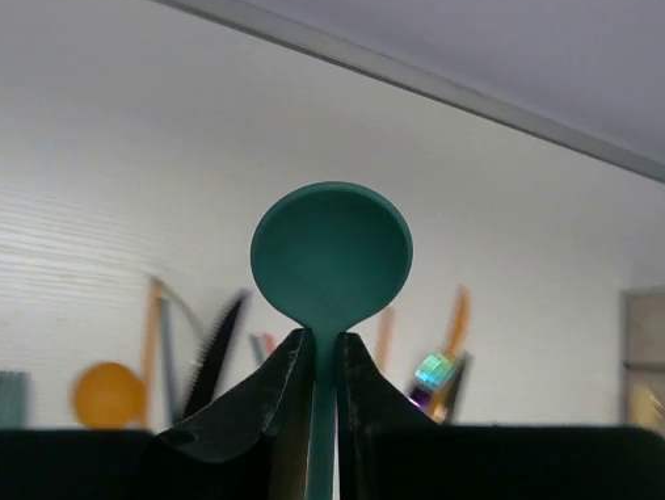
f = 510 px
how about the point at (144, 360), is it farther than 50 centimetres from the camera
Reply YES or NO.
NO.

how about the point at (306, 230), is it farther than 6.8 centimetres from the camera
Reply YES or NO.
YES.

how about the point at (276, 323), is it farther than 20 centimetres from the camera
Reply YES or NO.
YES.

how about the point at (432, 20), is it farther than 63 centimetres from the camera
Reply YES or NO.
NO.

how about the point at (318, 78), is it farther than 20 centimetres from the camera
Reply YES or NO.
YES.

how about the point at (127, 68), is it farther than 80 centimetres from the camera
Reply YES or NO.
NO.

I'd like to know the distance between the point at (306, 230) and the point at (318, 78). Give it in cm.
33.8 centimetres.

Estimate the camera's range to the point at (302, 167). Give it in cm.
41.5 centimetres.

